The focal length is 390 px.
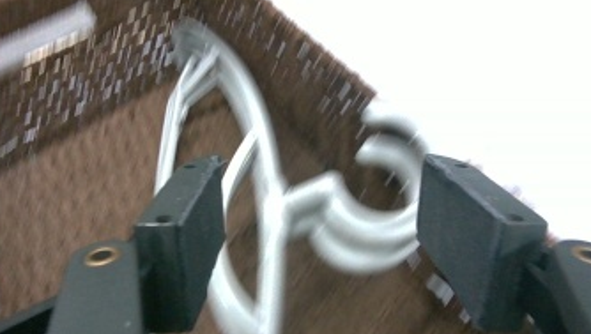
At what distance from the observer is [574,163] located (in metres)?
0.284

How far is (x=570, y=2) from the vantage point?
377 mm

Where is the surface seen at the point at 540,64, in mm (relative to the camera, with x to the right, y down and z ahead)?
(217, -91, 337)

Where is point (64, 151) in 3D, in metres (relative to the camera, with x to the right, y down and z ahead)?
(-0.191, -0.013, 0.314)

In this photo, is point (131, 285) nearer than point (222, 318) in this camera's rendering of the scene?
Yes

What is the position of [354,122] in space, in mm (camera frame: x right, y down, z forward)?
(35, -26, 227)

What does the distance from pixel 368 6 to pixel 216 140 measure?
0.720 feet

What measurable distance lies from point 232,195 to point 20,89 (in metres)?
0.183

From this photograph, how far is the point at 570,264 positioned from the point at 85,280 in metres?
0.080

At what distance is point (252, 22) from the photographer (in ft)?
0.857

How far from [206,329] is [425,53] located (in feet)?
0.964

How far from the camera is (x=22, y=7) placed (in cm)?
25.5

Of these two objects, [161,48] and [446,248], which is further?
[161,48]

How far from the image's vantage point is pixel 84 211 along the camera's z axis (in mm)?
284

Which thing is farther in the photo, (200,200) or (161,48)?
(161,48)

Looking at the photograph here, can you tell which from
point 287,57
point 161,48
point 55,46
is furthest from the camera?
point 161,48

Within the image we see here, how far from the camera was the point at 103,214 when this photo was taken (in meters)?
0.281

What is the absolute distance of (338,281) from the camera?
24.6 centimetres

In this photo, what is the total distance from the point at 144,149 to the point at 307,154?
0.435 feet

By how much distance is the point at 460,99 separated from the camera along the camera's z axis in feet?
1.058

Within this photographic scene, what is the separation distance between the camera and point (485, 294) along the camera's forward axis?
7.6cm

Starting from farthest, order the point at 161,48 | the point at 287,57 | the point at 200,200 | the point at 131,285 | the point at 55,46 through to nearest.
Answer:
1. the point at 161,48
2. the point at 55,46
3. the point at 287,57
4. the point at 200,200
5. the point at 131,285

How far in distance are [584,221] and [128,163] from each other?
0.334 meters
